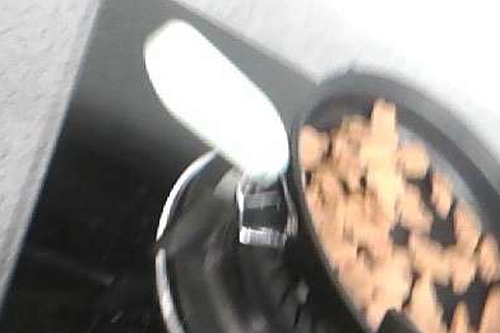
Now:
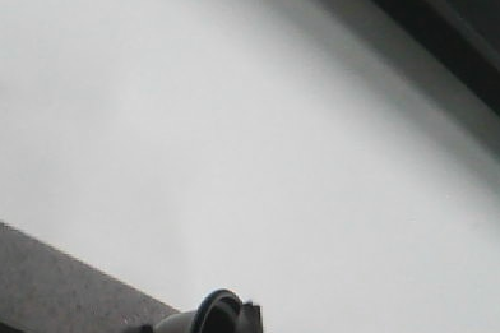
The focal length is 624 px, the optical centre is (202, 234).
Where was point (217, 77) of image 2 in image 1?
out of view
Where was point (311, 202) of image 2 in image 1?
out of view
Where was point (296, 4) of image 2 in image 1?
out of view
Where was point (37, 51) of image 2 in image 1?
out of view
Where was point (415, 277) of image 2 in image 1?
out of view
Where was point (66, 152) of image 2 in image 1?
out of view
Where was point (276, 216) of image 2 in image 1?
out of view
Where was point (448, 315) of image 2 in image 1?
out of view
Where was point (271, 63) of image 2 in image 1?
out of view
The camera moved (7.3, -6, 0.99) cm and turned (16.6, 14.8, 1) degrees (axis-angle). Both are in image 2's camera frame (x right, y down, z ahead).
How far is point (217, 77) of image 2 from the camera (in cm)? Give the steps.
In image 1: out of view, so can't triangulate
Depth ≈ 43.6 cm
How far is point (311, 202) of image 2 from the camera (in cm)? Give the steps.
In image 1: out of view, so can't triangulate
Depth ≈ 51.1 cm
